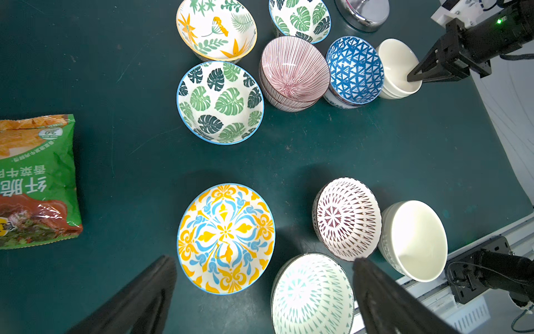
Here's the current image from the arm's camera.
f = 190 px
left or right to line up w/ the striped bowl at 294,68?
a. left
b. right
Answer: b. right
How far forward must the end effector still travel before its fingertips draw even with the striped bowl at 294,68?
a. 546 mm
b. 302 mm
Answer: b. 302 mm
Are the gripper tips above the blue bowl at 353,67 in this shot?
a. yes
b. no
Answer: b. no
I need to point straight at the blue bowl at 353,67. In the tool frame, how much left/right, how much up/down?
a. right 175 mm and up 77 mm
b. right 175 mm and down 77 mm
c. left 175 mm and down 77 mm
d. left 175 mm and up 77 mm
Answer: a. right 175 mm and up 77 mm
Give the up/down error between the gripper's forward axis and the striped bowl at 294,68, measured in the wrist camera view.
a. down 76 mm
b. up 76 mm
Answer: b. up 76 mm
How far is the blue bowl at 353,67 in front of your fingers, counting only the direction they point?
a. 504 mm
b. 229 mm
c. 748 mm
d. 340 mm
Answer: d. 340 mm
